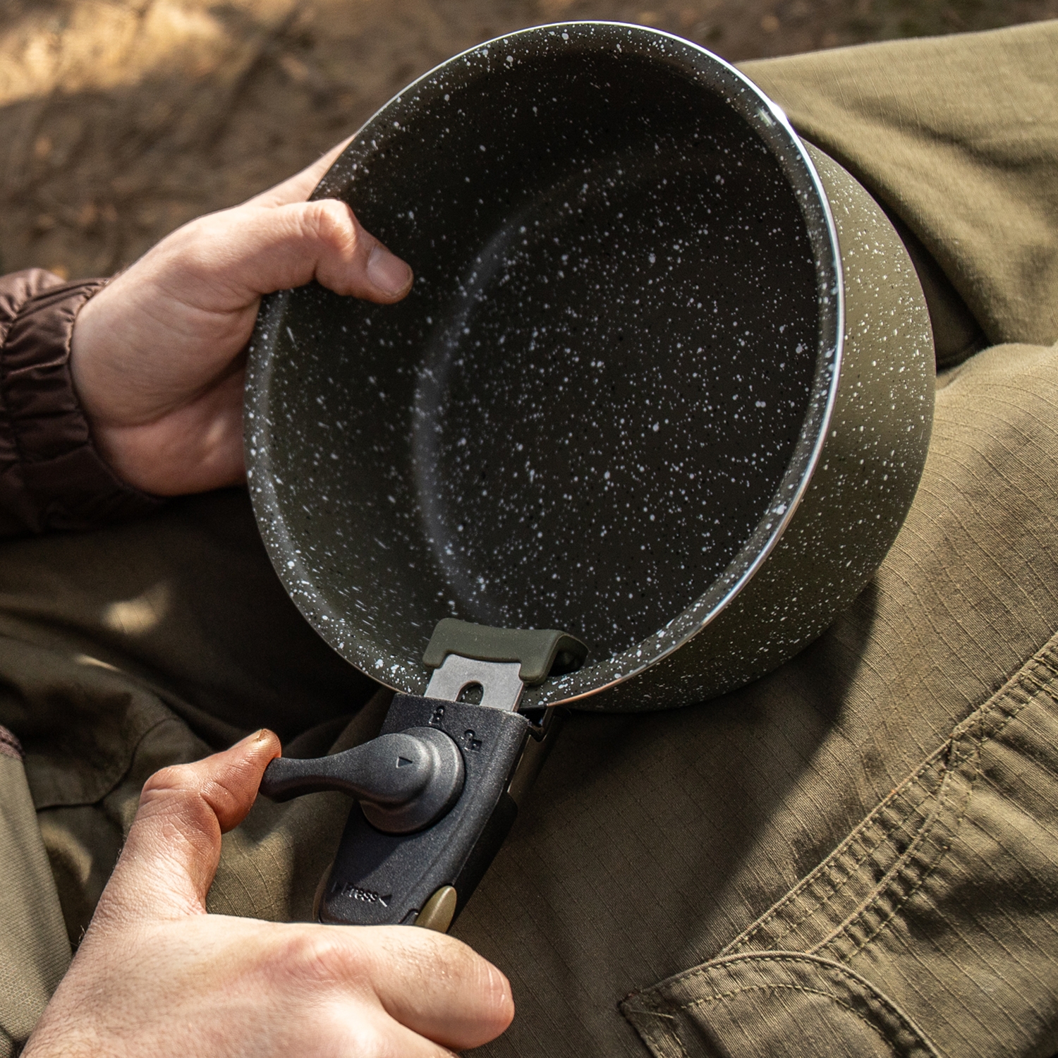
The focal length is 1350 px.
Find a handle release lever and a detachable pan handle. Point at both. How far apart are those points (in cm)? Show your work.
Handle release lever: pixel (381, 778), depth ≈ 37.9 cm
Detachable pan handle: pixel (436, 783), depth ≈ 38.4 cm
Gap in the image plane ≈ 1.5 cm
Depth gap = 38.4 - 37.9 = 0.5 cm
Total distance = √(gap in the image plane² + depth gap²) = √(1.5² + 0.5²) = 1.6 cm
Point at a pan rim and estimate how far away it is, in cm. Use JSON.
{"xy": [748, 549], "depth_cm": 37.2}
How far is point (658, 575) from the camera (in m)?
0.477
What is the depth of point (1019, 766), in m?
0.426
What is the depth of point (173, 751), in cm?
49.0
